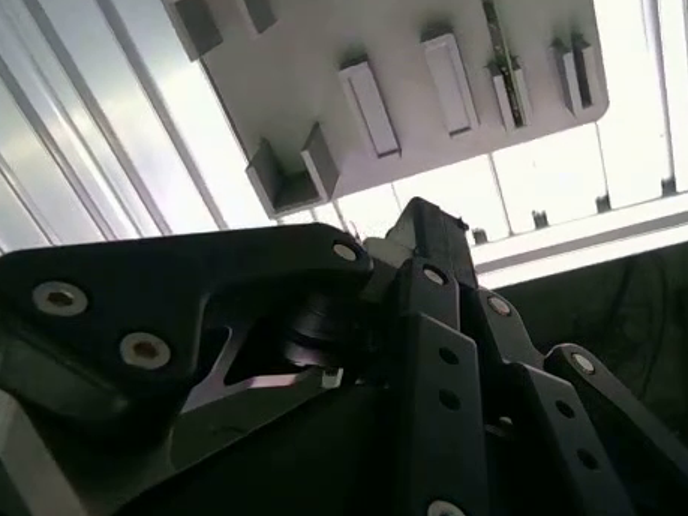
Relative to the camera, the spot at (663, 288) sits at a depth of 1.303 meters.
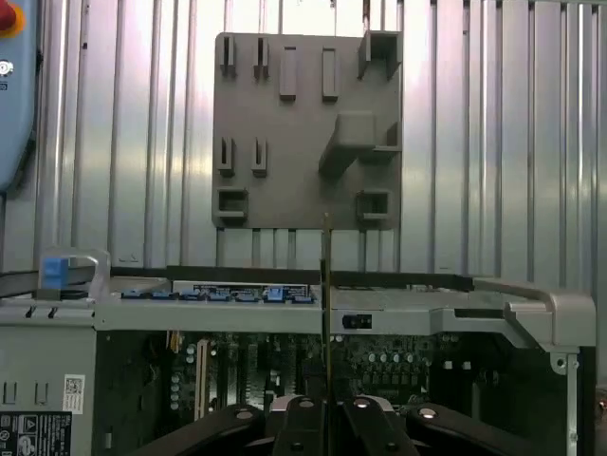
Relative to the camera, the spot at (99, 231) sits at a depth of 0.409 meters.
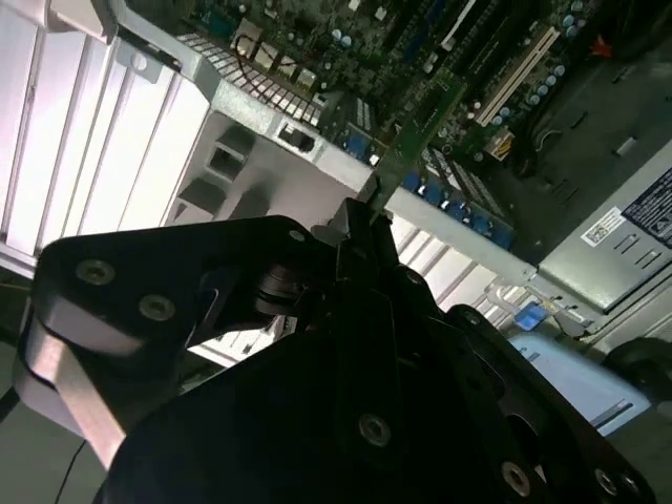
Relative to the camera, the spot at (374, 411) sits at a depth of 0.069 meters.
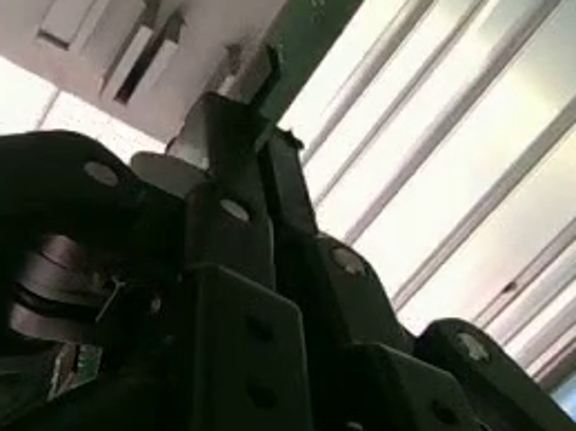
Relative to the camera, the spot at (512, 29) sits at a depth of 0.347 meters.
